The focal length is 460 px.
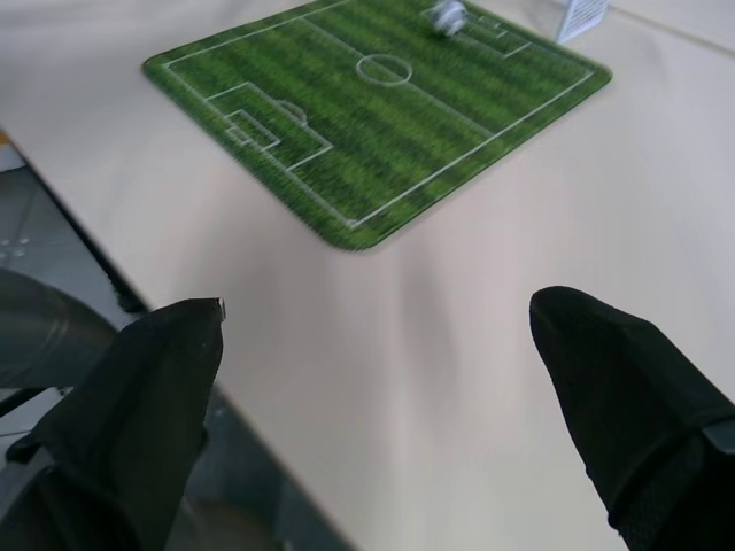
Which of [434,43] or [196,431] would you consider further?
[434,43]

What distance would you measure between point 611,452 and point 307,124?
22.5cm

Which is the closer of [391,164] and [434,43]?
[391,164]

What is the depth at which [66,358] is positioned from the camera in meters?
0.454

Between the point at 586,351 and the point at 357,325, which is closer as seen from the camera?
the point at 586,351

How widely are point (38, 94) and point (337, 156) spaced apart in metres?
0.186

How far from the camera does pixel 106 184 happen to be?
0.733 ft

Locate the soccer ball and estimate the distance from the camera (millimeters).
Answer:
(450, 17), 314 millimeters

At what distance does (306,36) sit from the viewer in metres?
0.315

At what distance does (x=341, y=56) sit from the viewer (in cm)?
29.9

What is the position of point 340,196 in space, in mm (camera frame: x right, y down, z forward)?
(-9, -37, 221)

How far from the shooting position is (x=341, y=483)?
145 millimetres

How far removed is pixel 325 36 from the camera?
1.036 ft

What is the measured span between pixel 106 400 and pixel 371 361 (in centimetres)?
11.7

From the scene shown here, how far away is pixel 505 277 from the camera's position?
19.6 centimetres

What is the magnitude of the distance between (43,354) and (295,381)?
1.253 ft

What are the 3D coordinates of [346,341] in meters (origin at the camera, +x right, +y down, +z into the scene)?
(-0.005, 0.026, 0.176)

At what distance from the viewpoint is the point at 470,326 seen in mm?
181
